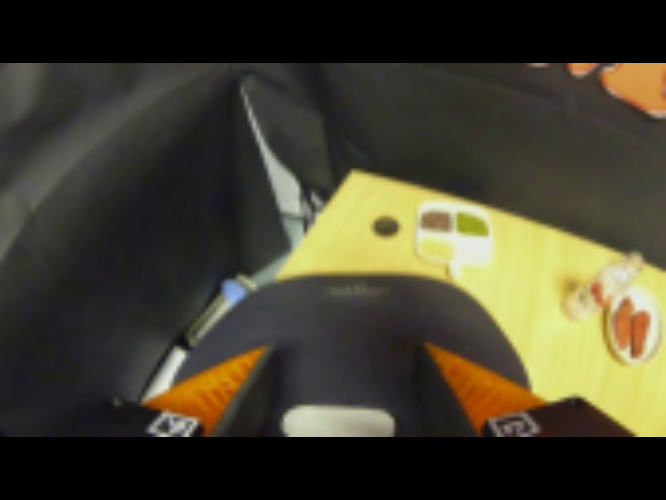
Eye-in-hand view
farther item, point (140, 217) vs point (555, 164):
point (140, 217)
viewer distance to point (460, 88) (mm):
423
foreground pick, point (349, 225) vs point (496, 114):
point (496, 114)
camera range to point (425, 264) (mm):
530
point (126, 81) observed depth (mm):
401
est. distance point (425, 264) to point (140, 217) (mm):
674
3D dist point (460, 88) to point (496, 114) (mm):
90
